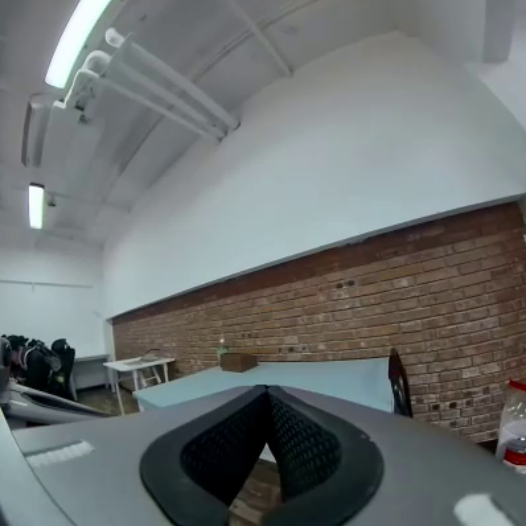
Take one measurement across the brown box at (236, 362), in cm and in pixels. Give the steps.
Real size ~ 25.0 cm
Edges: (220, 362), (257, 362)
Apparent size = 257 - 220 = 37 px
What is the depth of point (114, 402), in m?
2.470
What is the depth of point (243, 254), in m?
1.374
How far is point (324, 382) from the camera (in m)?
0.820
